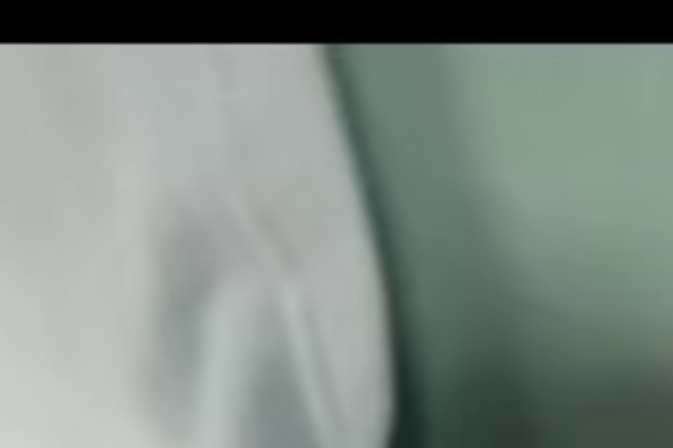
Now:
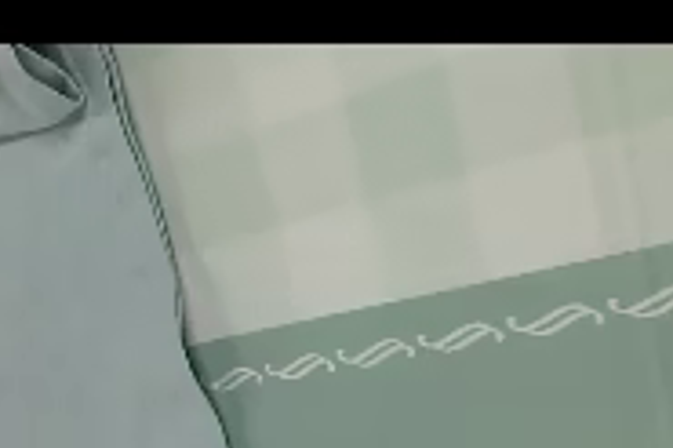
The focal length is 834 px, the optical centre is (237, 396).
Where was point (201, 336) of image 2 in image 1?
out of view
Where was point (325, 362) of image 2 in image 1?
out of view
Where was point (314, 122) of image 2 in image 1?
out of view
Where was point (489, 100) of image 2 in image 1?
out of view
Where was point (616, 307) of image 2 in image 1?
out of view
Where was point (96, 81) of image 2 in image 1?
out of view
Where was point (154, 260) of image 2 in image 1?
out of view
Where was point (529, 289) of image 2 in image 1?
out of view
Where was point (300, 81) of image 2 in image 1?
out of view
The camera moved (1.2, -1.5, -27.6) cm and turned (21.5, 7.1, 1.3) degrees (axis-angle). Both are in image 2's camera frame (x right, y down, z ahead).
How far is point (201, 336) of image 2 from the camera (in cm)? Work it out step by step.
Same point in image 1: out of view, so can't triangulate
Estimated depth ≈ 37.6 cm
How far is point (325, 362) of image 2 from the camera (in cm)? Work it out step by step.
Same point in image 1: out of view, so can't triangulate
Estimated depth ≈ 35.1 cm
